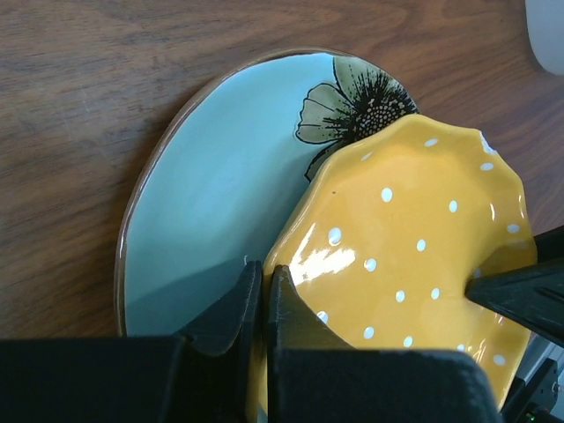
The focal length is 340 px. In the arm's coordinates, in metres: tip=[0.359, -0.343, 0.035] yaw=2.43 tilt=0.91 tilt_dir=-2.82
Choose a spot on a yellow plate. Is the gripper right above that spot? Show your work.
Yellow plate: at (414, 211)
Spot straight below the gripper: (245, 261)
Offset right in the image ≈ 0.087 m
Offset up in the image ≈ 0.023 m
Image right, in the arm's axes = (cos(yaw), sin(yaw)) = (cos(2.43), sin(2.43)) = (-0.757, 0.653)
Image up, in the arm's axes = (-sin(yaw), cos(yaw)) = (-0.653, -0.757)
Move = offset right · image right + offset up · image up = 0.087 · (-0.757, 0.653) + 0.023 · (-0.653, -0.757) = (-0.081, 0.039) m
Goal = tip + move = (0.359, -0.343) + (-0.081, 0.039) = (0.278, -0.304) m
Length of the move = √((-0.081)² + 0.039²) = 0.090 m
Lined up (within 0.02 m)? 0.090 ≥ 0.02, so no
